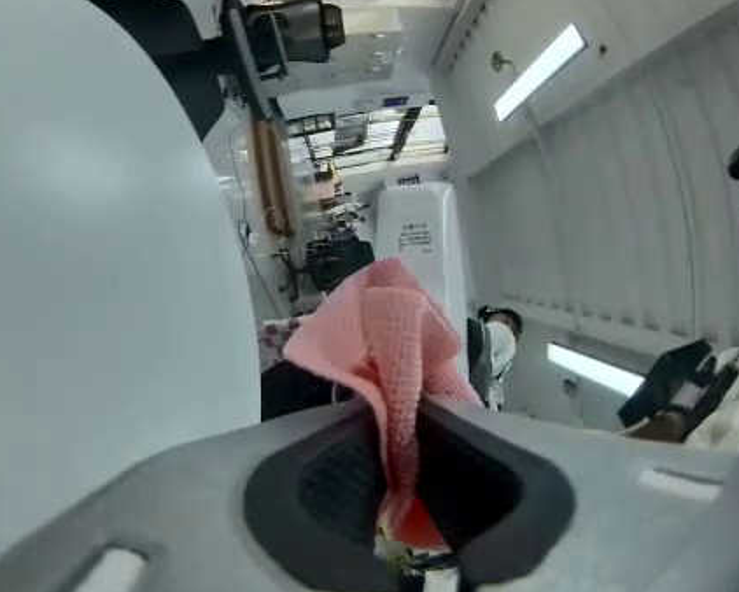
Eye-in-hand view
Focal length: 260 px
<question>What's the z-distance of the surface at (517, 230) from the camera?
Options: 30.3 feet | 8.8 feet | 16.3 feet | 56.4 feet</question>
<answer>8.8 feet</answer>
<question>which is deeper the surface at (400, 32) or the surface at (627, 282)
Options: the surface at (627, 282) | the surface at (400, 32)</question>
<answer>the surface at (400, 32)</answer>
<question>What is the distance between the camera and the surface at (161, 270)?
Options: 1.5 feet | 0.7 feet</question>
<answer>0.7 feet</answer>
